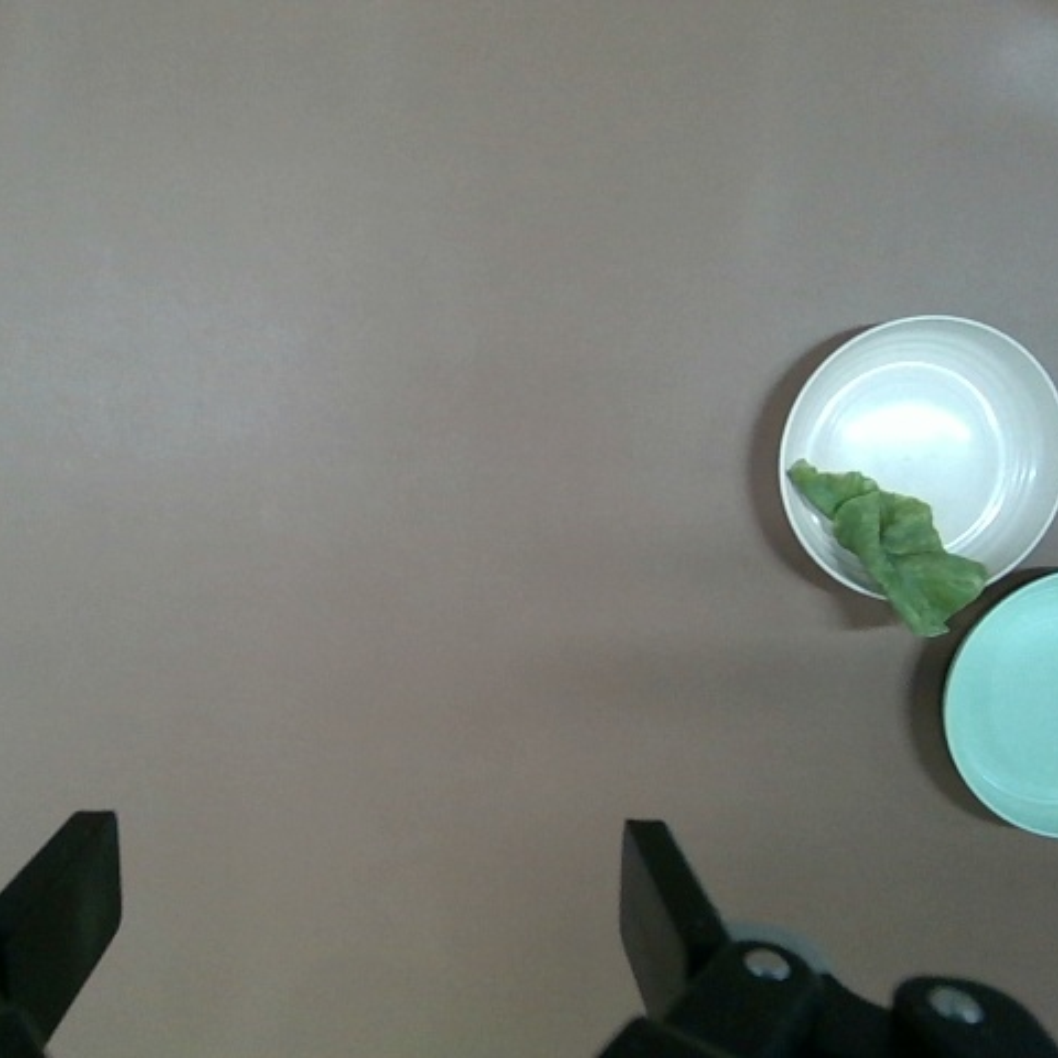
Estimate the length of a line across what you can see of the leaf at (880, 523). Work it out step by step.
Actual size: about 12.5 cm
Edges: (834, 472), (957, 610)
Apparent size = sqrt((957 - 834)^2 + (610 - 472)^2) = 185 px
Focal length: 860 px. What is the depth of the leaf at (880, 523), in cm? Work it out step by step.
Distance = focal length * actual size / apparent size = 860 * 12.5 / 185 = 58.1 cm
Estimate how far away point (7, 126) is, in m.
0.592
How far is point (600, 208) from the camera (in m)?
0.593
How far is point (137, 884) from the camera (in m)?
0.651
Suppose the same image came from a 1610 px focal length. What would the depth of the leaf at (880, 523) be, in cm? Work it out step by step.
Distance = focal length * actual size / apparent size = 1610 * 12.5 / 185 = 108.8 cm
